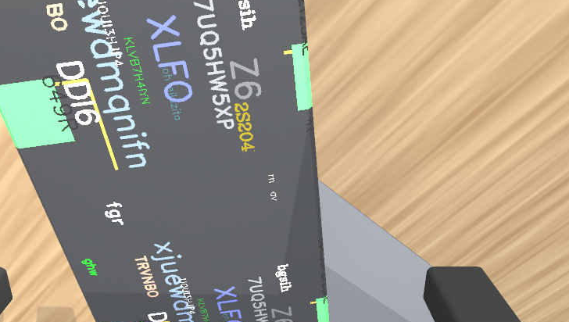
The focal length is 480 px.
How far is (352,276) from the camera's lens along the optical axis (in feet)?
0.52

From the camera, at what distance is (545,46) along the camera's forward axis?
4.87 inches

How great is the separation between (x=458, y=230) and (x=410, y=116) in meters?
0.05

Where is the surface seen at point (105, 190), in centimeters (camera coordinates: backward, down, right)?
(-7.8, 0.5, -3.0)

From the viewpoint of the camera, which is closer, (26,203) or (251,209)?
(251,209)

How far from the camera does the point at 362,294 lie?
0.539 feet

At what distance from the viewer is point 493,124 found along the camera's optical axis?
0.441ft

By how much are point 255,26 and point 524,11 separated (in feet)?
0.27

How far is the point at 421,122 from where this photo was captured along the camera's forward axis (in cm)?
13.2

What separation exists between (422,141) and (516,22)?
1.48 inches

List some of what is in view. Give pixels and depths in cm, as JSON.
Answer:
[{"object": "box", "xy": [169, 147], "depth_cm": 7.5}]

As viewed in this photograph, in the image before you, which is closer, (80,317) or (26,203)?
(26,203)

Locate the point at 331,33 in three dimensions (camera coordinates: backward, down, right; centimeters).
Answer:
(-11.7, -3.1, 1.1)

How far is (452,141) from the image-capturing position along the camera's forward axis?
0.14 meters

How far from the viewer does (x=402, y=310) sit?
6.71 inches

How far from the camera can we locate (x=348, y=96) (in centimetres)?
12.6

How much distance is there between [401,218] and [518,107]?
4.6cm

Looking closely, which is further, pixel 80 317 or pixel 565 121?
pixel 80 317
